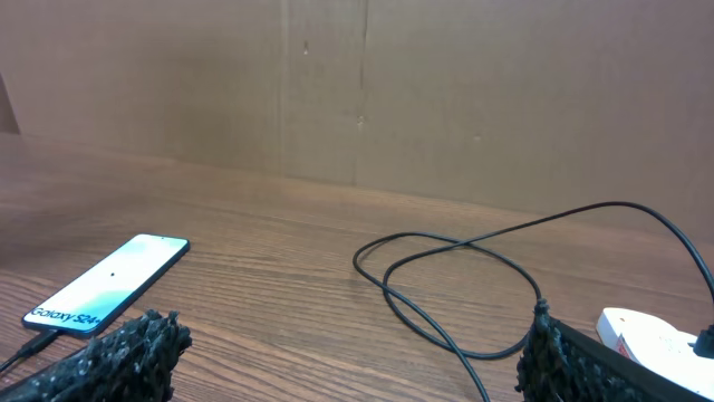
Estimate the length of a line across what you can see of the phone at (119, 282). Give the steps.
Real size ≈ 15.4 cm
Edges: (55, 328), (180, 239)
Size in the image = √((180 − 55)² + (328 − 239)²) = 153 px
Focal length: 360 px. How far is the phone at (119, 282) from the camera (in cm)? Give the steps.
Depth = focal length × real size ÷ size in the image = 360 × 15.4 ÷ 153 = 36.2 cm
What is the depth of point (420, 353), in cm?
32.3
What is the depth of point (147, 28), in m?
0.660
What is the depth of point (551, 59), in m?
0.515
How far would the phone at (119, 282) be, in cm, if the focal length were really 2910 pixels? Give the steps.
Depth = focal length × real size ÷ size in the image = 2910 × 15.4 ÷ 153 = 292.9 cm
